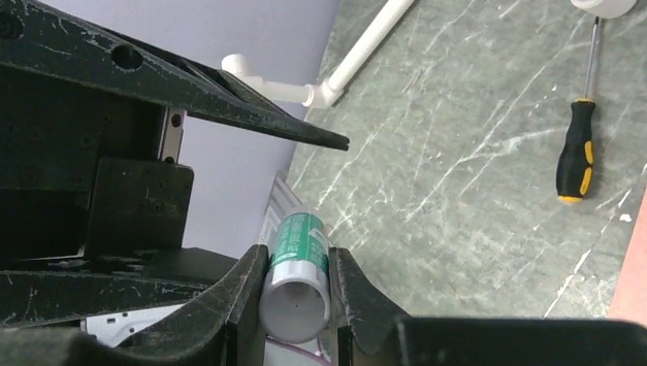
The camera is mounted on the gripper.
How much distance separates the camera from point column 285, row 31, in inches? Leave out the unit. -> 28.0
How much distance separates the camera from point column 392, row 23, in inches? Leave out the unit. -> 22.8
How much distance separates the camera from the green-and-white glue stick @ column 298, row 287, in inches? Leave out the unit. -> 4.6
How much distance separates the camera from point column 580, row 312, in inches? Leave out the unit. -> 14.7
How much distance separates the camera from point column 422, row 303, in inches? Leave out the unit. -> 20.7
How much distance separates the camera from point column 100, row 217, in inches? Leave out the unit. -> 6.8
